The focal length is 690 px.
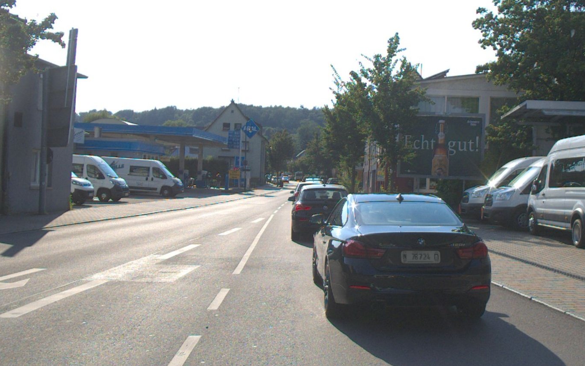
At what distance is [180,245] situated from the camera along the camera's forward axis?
16.8 metres

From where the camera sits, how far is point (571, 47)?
88.2 ft

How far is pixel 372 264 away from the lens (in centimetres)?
679

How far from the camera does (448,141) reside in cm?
3086

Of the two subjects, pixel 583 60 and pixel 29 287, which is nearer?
pixel 29 287

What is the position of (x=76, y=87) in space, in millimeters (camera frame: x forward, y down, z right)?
(30034, -3882, -9242)

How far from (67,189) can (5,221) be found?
23.0 feet

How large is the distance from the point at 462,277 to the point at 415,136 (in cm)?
2465

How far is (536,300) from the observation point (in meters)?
9.07

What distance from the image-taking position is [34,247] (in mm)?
16009

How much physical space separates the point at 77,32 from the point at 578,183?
17.7m

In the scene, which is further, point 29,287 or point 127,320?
point 29,287

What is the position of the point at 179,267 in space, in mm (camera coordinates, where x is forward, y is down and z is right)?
(12601, 1456, -2036)

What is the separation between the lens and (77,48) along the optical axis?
992 inches

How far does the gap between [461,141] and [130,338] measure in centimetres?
2575

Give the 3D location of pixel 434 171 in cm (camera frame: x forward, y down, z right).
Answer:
(3095, -48, 636)

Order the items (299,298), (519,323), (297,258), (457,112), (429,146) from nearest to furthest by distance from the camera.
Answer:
(519,323) → (299,298) → (297,258) → (429,146) → (457,112)

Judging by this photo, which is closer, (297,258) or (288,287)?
(288,287)

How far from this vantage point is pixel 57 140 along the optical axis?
84.7 ft

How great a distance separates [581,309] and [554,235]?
39.0ft

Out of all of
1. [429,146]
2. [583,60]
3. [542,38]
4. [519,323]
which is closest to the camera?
[519,323]

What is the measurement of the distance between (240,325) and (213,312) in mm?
832

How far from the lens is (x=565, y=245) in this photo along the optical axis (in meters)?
16.7
